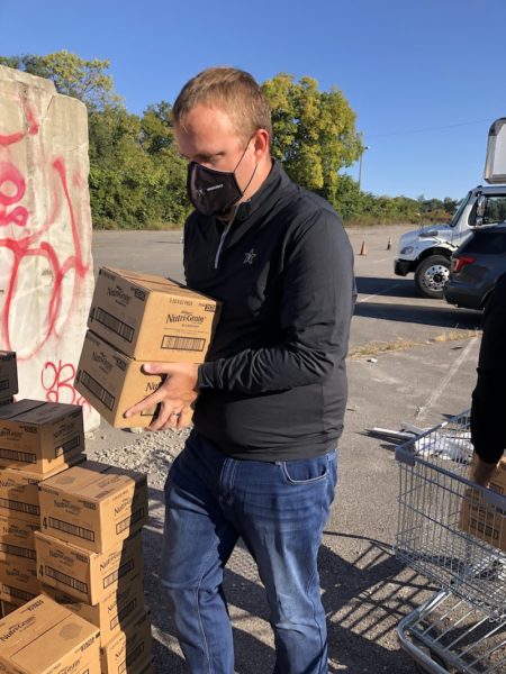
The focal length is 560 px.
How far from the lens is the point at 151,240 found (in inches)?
976

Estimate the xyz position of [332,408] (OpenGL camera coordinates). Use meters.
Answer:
(0.25, -0.22, -1.76)

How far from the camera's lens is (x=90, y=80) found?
137 ft

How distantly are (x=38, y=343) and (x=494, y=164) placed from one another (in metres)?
5.42

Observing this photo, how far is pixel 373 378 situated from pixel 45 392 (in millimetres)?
3910

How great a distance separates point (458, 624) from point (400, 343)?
5.98 m

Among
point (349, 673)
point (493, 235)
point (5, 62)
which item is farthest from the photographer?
point (5, 62)

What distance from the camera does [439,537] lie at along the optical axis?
7.30 feet

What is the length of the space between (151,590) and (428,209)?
220ft

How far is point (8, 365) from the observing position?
276cm

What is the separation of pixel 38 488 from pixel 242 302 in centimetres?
121

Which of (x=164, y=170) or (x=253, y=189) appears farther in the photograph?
(x=164, y=170)

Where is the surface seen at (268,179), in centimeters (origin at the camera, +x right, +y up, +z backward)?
(5, 50, -177)

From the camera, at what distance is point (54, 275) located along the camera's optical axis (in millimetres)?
4113

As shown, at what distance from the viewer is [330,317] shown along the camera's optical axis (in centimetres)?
159

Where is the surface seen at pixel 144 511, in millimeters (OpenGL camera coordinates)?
(-446, -718, -2299)

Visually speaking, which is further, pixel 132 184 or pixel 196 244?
pixel 132 184

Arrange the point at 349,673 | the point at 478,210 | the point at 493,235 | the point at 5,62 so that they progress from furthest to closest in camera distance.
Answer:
the point at 5,62, the point at 478,210, the point at 493,235, the point at 349,673

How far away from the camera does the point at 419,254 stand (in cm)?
1252

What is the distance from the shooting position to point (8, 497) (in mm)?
2393

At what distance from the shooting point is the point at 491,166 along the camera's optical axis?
644 cm

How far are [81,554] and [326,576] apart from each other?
1.56 meters

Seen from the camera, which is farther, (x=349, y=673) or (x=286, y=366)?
(x=349, y=673)
